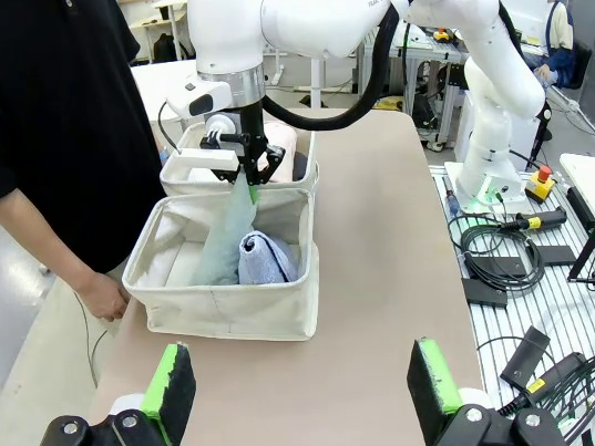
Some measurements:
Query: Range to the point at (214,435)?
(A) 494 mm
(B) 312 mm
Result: A
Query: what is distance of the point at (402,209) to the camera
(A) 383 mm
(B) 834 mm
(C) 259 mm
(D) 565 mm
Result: B
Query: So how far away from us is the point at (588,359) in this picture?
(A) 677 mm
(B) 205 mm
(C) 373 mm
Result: A
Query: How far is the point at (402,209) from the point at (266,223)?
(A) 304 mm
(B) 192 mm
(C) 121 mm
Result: A
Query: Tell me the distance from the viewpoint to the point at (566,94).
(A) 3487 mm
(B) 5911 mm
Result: A
